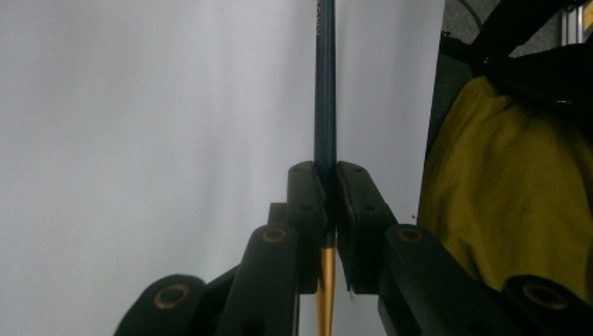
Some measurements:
The camera is separated from the spot at (158, 87) by 17.1 centimetres.
Comparing the spot at (381, 69) with the spot at (301, 206), the object at greater depth is the spot at (381, 69).
The scene depth at the spot at (34, 312) is 14.3 centimetres.
The straight-line distance between the spot at (381, 69) and the spot at (526, 240) is 16.7 centimetres.
The segment joining the spot at (158, 87) and the spot at (534, 73) has a length of 31.0 centimetres.
The Euclidean distance from the spot at (34, 312) to the spot at (301, 206) measures 14.9 centimetres.
